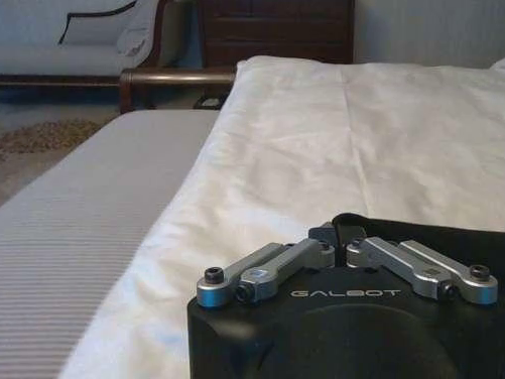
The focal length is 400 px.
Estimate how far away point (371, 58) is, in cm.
344.1
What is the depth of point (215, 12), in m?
2.83
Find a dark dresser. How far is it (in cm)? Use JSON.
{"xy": [246, 20], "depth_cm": 285.9}
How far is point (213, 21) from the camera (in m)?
2.86
